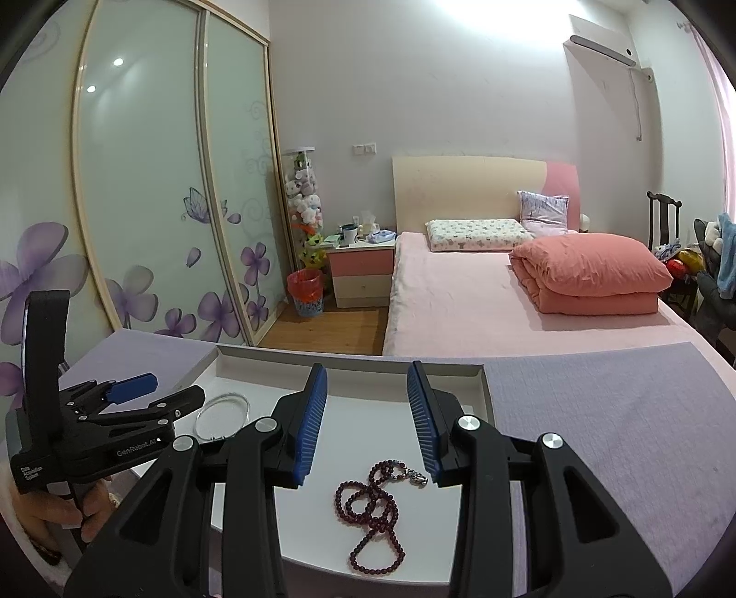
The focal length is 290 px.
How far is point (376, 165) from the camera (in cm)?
189.2
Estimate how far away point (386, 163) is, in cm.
187.7
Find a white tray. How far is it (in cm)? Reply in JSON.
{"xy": [366, 422], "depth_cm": 25.0}
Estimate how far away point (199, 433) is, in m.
0.235
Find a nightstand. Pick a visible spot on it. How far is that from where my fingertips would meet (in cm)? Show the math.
Where the fingertips would meet: at (370, 377), depth: about 12.9 cm
Nightstand: at (361, 267), depth: about 188.1 cm
Ahead = object depth - fingertip depth = 188.1 - 12.9 = 175.2 cm
Right of the fingertips: about -4.1 cm
Down from the fingertips: about -24.7 cm
Total distance = sqrt(ahead^2 + right^2 + down^2) = sqrt(175.2^2 + (-4.1)^2 + (-24.7)^2) = 177.0 cm
